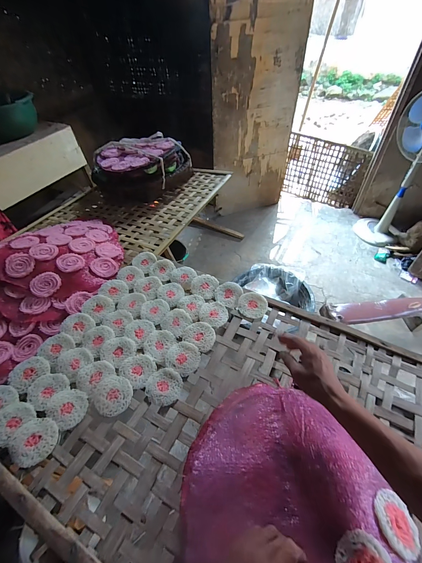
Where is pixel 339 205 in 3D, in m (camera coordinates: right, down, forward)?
(1.218, -0.723, 2.385)

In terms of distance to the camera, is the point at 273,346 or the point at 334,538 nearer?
the point at 334,538

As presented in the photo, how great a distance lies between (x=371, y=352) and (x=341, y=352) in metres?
0.067

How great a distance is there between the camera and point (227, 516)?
1.232 ft

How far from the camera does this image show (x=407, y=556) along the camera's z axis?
0.358m

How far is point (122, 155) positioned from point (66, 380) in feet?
3.048

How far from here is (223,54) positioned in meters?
1.502

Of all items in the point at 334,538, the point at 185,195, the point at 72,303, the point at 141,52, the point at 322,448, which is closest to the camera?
the point at 334,538

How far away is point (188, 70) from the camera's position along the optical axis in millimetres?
2073

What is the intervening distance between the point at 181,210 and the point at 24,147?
112.9 centimetres

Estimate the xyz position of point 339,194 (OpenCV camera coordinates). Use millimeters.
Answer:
(1203, -806, 2342)

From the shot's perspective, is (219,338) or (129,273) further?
(129,273)

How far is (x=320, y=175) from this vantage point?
2.330 metres

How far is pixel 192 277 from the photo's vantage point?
72.7cm

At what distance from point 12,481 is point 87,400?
0.515ft

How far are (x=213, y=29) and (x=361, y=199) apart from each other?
1.657m

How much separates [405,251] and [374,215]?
405mm

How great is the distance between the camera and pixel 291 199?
8.109 feet

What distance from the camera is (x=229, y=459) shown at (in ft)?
1.409

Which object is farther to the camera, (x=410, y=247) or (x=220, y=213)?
(x=220, y=213)

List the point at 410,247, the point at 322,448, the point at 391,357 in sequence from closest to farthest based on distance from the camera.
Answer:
the point at 322,448
the point at 391,357
the point at 410,247

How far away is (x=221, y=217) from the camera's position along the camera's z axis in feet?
7.816

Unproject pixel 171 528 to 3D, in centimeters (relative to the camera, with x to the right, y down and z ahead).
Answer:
(-6.3, 39.0, 39.7)
